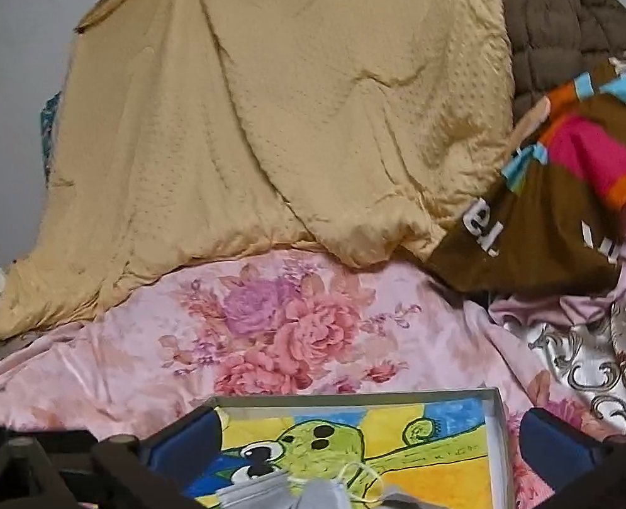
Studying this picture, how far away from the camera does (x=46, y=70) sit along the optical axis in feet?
4.173

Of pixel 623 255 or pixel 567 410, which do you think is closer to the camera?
pixel 567 410

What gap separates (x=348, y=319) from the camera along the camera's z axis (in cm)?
73.9

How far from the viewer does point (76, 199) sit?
1.115 meters

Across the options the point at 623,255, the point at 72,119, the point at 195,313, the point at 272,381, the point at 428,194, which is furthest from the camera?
the point at 72,119

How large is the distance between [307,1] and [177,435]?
126.7 centimetres

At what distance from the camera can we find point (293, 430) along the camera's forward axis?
20.41 inches

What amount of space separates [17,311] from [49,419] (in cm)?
38.4

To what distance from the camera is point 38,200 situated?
1337 millimetres

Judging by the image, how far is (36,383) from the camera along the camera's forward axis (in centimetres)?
51.8

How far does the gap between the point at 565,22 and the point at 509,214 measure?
1.390 ft

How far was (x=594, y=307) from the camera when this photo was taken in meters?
0.495

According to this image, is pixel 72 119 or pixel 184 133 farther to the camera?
pixel 72 119

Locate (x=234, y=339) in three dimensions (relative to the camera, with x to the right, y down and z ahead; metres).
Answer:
(-0.128, 0.135, 0.739)

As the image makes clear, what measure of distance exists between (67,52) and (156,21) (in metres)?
0.360

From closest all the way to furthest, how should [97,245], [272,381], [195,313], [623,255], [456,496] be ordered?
[456,496], [623,255], [272,381], [195,313], [97,245]

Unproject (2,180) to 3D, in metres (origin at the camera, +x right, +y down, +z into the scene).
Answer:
(-1.071, -0.275, 1.333)

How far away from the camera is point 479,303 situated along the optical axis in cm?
69.7

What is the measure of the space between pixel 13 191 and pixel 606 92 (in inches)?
64.46

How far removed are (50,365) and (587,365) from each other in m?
0.690

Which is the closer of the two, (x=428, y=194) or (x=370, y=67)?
(x=428, y=194)

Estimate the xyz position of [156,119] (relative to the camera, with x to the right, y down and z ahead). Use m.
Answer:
(-0.380, -0.327, 1.046)

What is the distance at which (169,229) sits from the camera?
92.5 cm
